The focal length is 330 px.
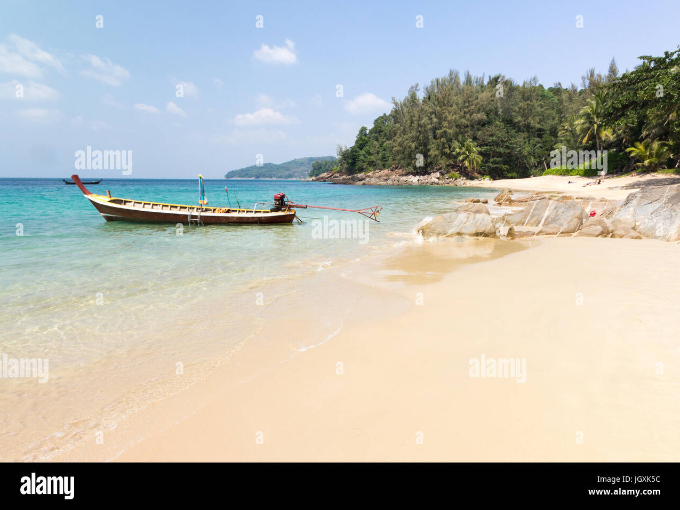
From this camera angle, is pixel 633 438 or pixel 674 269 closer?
pixel 633 438

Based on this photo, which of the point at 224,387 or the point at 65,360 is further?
the point at 65,360

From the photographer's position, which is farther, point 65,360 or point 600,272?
point 600,272

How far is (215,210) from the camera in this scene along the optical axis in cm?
2244

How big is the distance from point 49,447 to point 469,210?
21.6 meters

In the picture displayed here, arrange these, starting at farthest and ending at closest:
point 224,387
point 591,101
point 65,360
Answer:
point 591,101, point 65,360, point 224,387

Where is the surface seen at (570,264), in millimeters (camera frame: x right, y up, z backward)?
(6931, -281, -10036)

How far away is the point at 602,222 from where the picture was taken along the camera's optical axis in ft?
49.2

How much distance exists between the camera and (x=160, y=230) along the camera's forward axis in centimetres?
2074

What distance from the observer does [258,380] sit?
4.50 m

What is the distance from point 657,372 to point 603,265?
22.1 feet

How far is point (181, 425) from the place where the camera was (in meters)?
3.64

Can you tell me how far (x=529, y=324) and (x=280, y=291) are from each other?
5.73 meters

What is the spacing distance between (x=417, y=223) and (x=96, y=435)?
20.9 meters

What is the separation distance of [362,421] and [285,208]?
20.8m

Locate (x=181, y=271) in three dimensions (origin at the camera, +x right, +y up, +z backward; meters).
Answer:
(-5.17, -0.53, -10.88)

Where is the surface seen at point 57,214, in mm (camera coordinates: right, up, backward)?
(-22998, 3317, -27135)

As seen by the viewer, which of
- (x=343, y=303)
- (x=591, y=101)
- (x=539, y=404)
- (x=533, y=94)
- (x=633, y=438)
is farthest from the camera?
(x=533, y=94)

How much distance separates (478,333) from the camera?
5558 millimetres

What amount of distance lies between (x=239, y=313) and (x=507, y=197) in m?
32.2

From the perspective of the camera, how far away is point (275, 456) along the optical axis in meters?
3.10

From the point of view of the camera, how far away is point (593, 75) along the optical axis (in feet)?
246

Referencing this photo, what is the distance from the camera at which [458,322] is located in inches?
237
